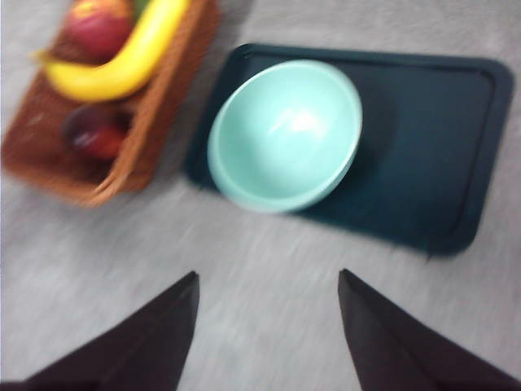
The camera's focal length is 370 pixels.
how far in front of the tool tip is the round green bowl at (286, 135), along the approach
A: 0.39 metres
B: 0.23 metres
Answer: B
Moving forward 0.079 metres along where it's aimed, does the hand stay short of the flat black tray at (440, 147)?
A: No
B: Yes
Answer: B
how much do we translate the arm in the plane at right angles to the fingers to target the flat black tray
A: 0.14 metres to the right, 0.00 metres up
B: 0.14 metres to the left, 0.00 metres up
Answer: A
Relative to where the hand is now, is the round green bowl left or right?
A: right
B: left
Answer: A
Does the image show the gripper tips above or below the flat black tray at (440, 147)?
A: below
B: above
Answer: A
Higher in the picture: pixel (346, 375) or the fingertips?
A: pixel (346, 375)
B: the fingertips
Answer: B
